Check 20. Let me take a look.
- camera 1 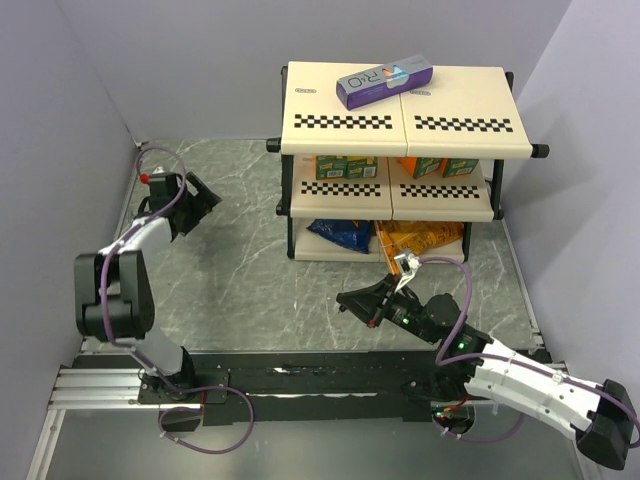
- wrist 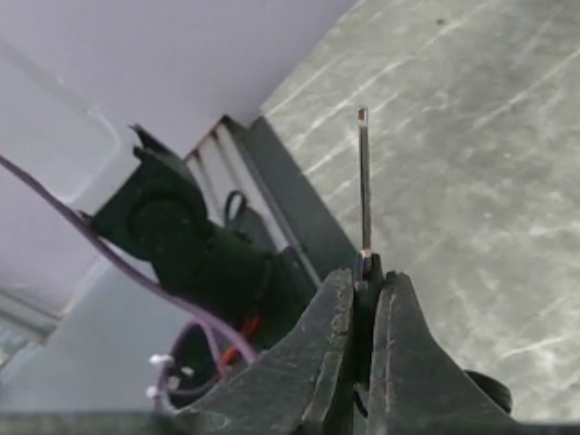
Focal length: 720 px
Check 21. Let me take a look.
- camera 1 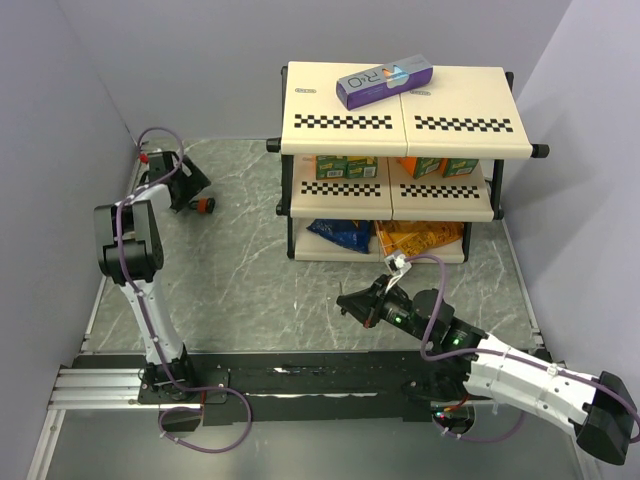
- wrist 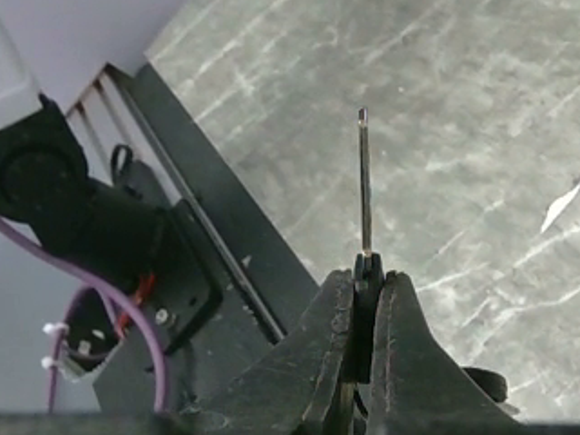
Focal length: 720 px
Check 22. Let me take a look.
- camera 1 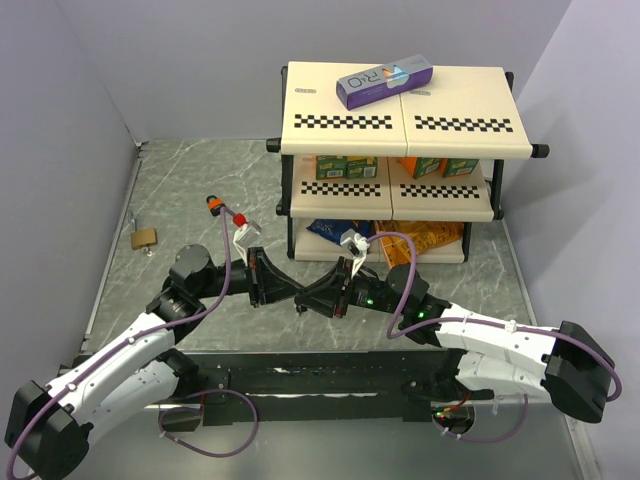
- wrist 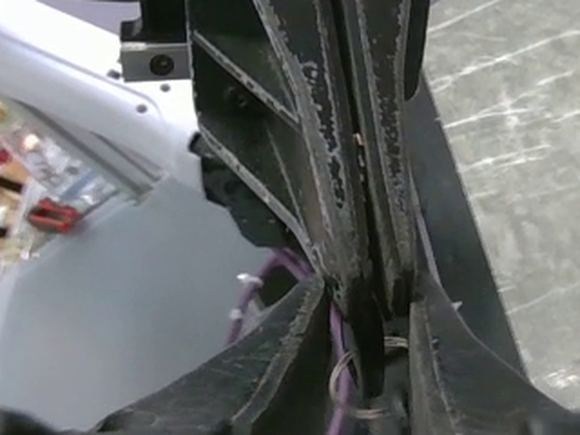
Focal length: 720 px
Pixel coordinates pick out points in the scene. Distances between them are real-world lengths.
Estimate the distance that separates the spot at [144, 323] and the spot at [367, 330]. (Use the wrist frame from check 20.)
Looks like 0.593 meters.
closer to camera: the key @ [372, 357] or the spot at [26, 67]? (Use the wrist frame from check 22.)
The key @ [372, 357], I think.
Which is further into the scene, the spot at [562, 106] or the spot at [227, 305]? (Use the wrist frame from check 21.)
The spot at [227, 305] is deeper.
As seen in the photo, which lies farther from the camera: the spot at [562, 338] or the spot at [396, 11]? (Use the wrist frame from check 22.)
I'd go with the spot at [562, 338].
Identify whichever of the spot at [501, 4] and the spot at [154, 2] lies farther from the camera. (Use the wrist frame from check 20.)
Farther: the spot at [154, 2]
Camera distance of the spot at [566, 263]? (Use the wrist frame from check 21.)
I'd estimate 0.303 meters.
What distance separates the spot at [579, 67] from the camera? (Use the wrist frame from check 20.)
Somewhere near 0.434 meters.
